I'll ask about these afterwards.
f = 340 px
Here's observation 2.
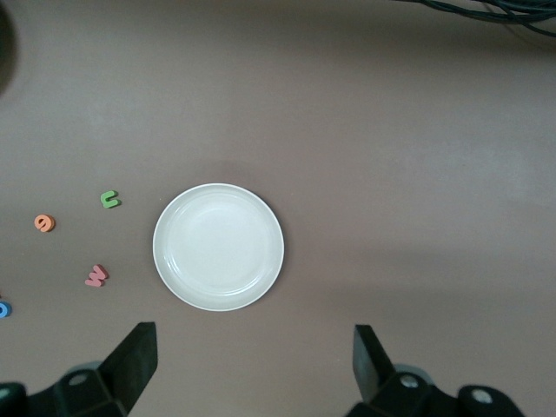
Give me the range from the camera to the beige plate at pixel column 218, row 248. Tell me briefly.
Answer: Roughly 20.9 in.
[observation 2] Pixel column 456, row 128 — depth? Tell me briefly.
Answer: The camera is 20.5 in from pixel column 456, row 128.
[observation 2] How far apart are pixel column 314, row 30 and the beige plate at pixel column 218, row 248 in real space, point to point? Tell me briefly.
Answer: Approximately 14.3 in.
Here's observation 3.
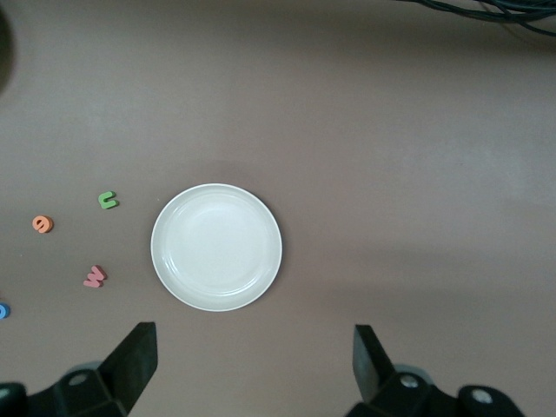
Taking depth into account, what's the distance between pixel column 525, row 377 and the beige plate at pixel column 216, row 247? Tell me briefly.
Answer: Around 22.1 in, point to point.
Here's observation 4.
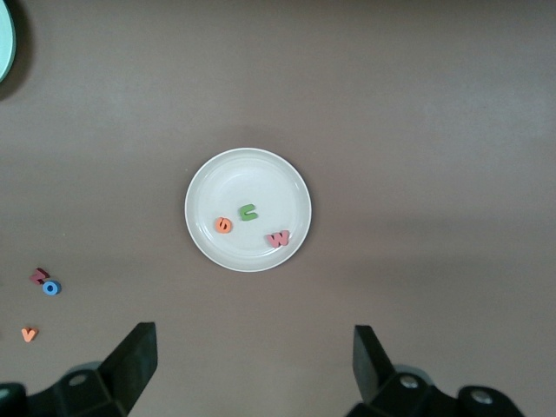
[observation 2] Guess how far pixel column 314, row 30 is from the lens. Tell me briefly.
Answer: It's roughly 19.8 in from the lens.
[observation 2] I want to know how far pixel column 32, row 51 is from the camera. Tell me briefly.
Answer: 19.8 in from the camera.
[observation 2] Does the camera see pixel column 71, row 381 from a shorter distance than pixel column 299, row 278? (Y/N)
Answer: Y
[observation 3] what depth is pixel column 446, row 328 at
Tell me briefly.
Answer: Its depth is about 21.7 in.
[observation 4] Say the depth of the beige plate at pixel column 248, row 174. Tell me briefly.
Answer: 21.1 in from the camera.
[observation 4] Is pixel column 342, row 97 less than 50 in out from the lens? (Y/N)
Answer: Y
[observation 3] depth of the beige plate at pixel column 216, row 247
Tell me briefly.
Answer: Roughly 20.9 in from the viewpoint.
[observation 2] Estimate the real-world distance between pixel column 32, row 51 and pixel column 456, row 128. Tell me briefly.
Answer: It's about 25.9 in.
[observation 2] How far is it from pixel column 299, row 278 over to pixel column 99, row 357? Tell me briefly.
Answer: roughly 14.1 in
